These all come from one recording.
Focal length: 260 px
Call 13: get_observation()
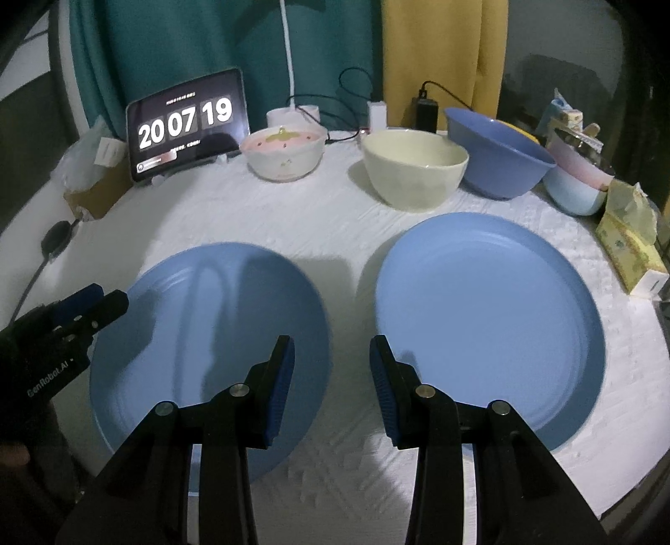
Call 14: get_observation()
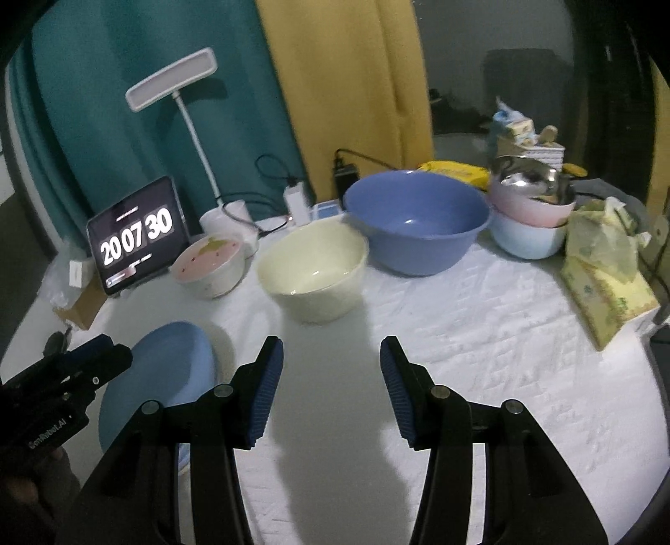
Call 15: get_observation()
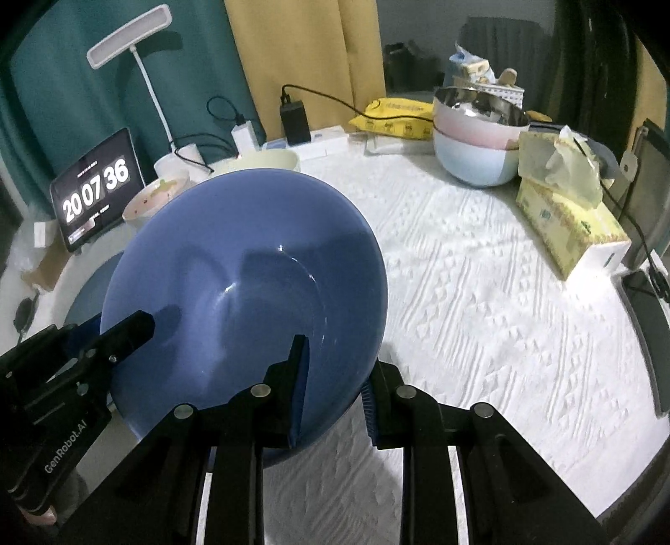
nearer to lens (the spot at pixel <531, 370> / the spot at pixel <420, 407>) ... the spot at pixel <420, 407>
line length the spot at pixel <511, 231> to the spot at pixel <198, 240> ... 28.6 cm
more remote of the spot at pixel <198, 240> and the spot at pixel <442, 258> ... the spot at pixel <442, 258>
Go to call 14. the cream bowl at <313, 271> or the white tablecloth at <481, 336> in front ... the white tablecloth
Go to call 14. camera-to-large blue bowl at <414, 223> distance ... 33.7 cm
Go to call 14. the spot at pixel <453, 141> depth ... 58.0 cm
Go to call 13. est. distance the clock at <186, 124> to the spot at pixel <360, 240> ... 39.7 cm
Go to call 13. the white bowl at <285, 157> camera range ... 28.3 cm
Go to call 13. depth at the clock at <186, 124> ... 35.9 cm
